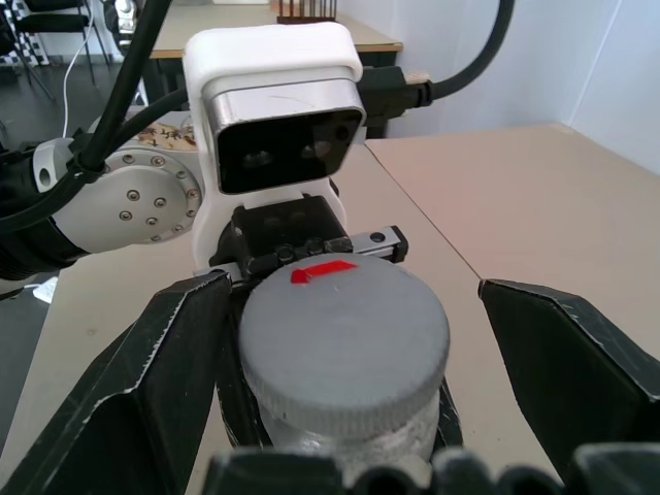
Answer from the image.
Q: I'd like to know which is nearer the camera: the spot at pixel <224, 254> or the lid at pixel <347, 336>.
[A] the lid at pixel <347, 336> [B] the spot at pixel <224, 254>
A: [A] the lid at pixel <347, 336>
Q: I'm trying to figure out how much farther back the spot at pixel <37, 415> is than the spot at pixel <201, 147>. Any idea, in inches? Round it.
A: 6 inches.
Q: For the spot at pixel <221, 104> and the spot at pixel <305, 245>, which is farther from the camera?
[A] the spot at pixel <221, 104> [B] the spot at pixel <305, 245>
A: [B] the spot at pixel <305, 245>
Q: what is distance of the spot at pixel <128, 236> to the camera
[A] 3 inches [B] 8 inches [C] 5 inches
A: [B] 8 inches
Q: how far away is the spot at pixel <410, 325> from the camera in this shot
[A] 3 inches [B] 5 inches
A: [A] 3 inches
Q: What is the true 3D distance from the spot at pixel <37, 415> to the lid at pixel <347, 336>?
[A] 7 inches [B] 11 inches
A: [B] 11 inches
